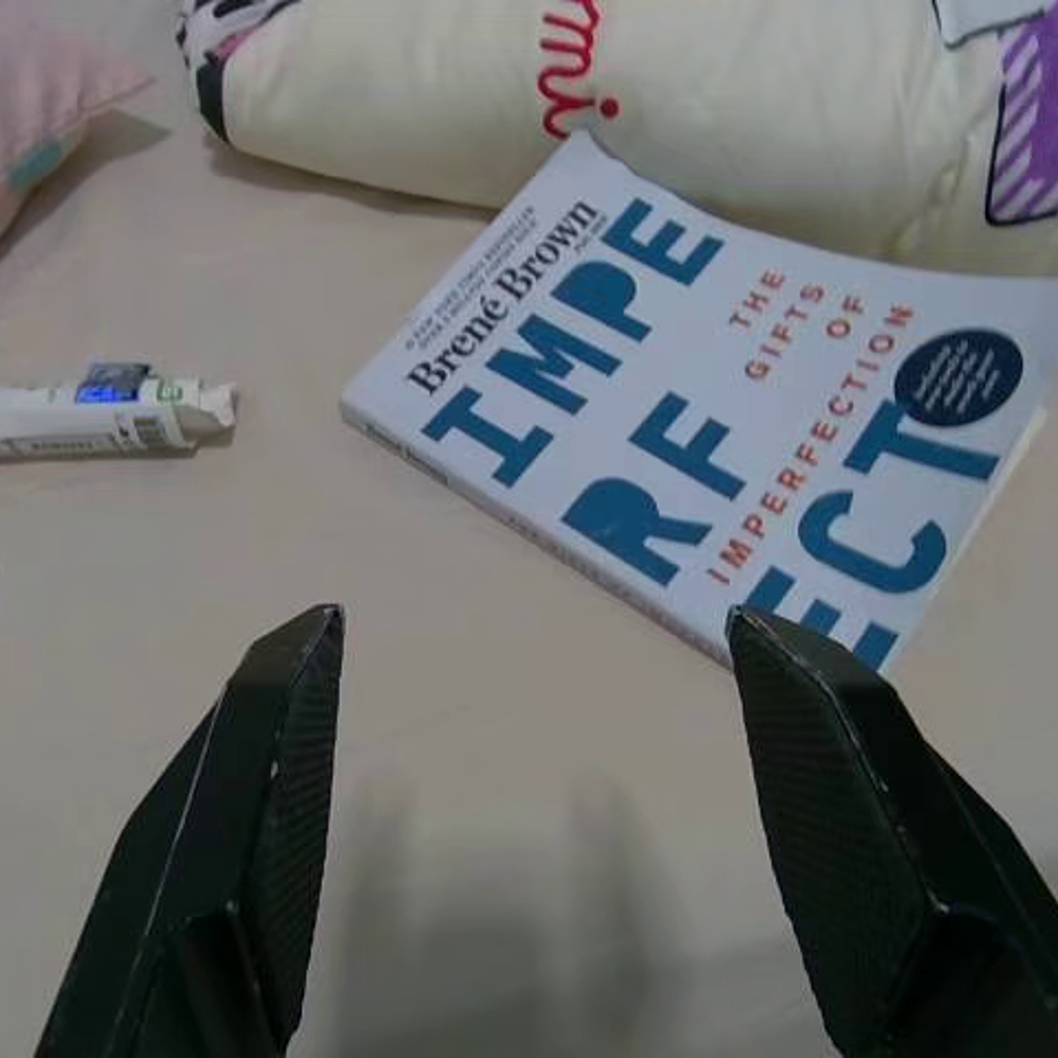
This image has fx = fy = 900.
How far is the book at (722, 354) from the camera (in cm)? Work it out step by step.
True span ≈ 19.6 cm
Edge pixels: (498, 214), (982, 517)
Apparent span = √((982 - 498)² + (517 - 214)²) = 571 px
Depth = focal length × true span / apparent span = 900 × 19.6 / 571 = 30.9 cm
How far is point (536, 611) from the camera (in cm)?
27.6
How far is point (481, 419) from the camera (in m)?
0.308
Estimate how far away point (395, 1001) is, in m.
0.217
